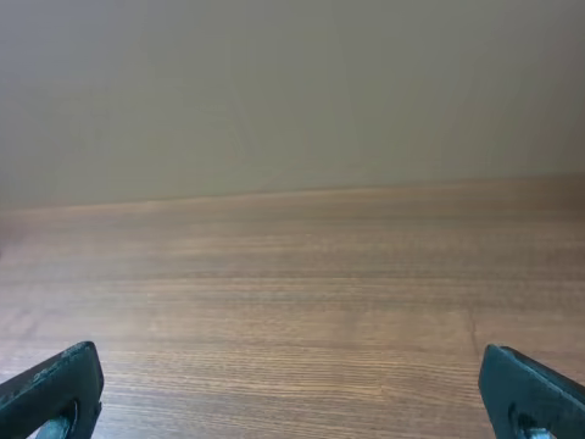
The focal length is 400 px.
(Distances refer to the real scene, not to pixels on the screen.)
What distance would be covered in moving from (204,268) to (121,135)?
0.309 meters

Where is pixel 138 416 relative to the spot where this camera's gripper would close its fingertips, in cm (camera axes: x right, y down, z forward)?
(-12.1, 11.8, 21.2)

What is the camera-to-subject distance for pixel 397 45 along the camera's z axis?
50.2cm

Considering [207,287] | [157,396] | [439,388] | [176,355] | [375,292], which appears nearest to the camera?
[439,388]

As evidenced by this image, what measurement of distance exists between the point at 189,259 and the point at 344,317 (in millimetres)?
227

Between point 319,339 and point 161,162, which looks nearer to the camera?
point 319,339

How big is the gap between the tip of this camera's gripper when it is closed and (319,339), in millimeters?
265

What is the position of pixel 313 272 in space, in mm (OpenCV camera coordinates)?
(24, 58, 437)

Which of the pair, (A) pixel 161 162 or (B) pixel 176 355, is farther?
(A) pixel 161 162

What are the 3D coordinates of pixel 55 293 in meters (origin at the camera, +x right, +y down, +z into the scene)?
(-0.285, 0.089, 0.479)

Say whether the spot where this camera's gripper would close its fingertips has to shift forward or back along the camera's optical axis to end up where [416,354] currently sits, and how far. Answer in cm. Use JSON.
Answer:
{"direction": "forward", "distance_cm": 22.3}

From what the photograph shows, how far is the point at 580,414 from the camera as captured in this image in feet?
0.208

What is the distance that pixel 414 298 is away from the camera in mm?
377

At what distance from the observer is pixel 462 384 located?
28.7 centimetres

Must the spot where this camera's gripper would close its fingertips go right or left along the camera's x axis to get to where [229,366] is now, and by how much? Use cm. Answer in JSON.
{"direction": "left", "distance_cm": 5.5}

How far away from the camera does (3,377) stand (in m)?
0.367

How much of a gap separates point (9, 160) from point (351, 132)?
61.0cm

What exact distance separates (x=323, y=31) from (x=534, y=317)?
1.342ft

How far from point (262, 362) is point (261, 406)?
0.042m

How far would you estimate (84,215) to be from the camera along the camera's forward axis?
2.228 feet

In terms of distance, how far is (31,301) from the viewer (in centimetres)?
47.0

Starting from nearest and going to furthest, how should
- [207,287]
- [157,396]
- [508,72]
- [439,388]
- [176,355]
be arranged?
[439,388], [157,396], [176,355], [207,287], [508,72]

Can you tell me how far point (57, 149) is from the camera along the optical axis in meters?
0.680

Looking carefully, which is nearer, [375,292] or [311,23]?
[375,292]

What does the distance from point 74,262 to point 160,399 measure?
11.86 inches

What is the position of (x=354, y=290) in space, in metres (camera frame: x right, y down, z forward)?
(0.062, 0.072, 0.399)

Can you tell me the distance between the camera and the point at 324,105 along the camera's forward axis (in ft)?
1.836
